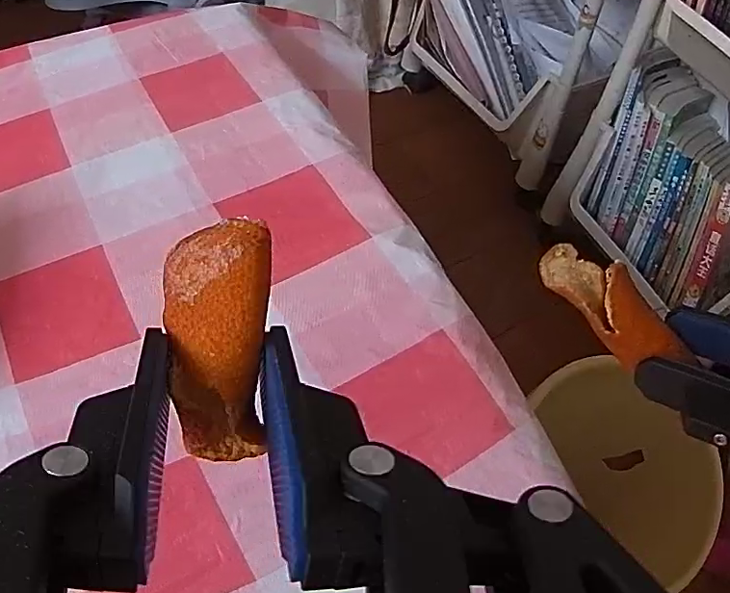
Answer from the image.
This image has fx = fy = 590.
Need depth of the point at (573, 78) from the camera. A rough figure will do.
73 cm

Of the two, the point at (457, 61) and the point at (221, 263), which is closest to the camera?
the point at (221, 263)

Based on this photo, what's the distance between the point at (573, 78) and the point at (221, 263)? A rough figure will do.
74 cm

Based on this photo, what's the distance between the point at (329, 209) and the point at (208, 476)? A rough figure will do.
14 cm

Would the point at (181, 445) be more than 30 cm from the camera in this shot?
no

